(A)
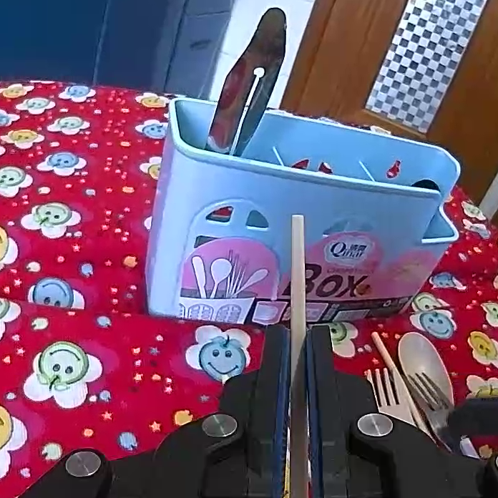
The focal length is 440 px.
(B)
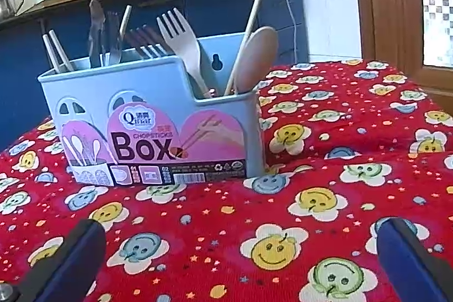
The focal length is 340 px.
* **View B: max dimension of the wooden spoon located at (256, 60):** 51 mm
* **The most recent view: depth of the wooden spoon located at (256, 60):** 222 mm
